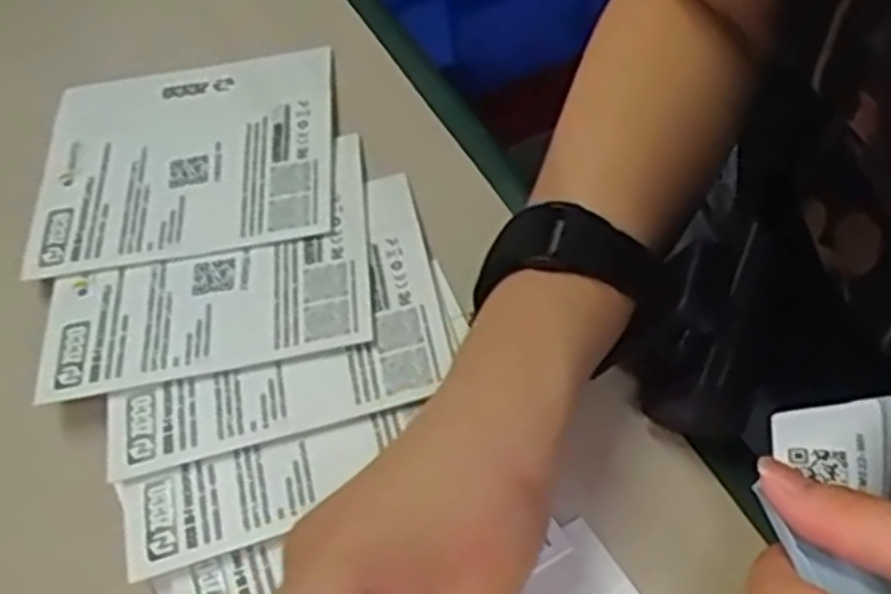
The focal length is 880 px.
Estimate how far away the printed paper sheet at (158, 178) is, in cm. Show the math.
Edge pixels: (39, 186), (333, 140)
Actual size ≈ 12.4 cm
Apparent size = √((333 − 39)² + (186 − 140)²) = 298 px
Depth = focal length × actual size / apparent size = 880 × 12.4 / 298 = 36.6 cm
